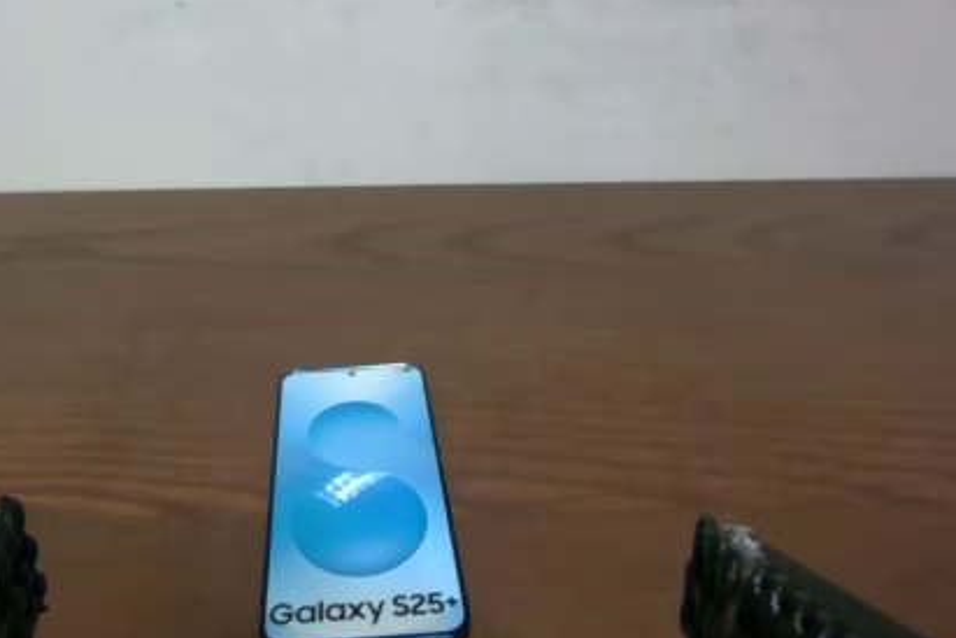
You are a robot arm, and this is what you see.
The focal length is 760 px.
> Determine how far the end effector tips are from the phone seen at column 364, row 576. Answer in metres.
0.201 m
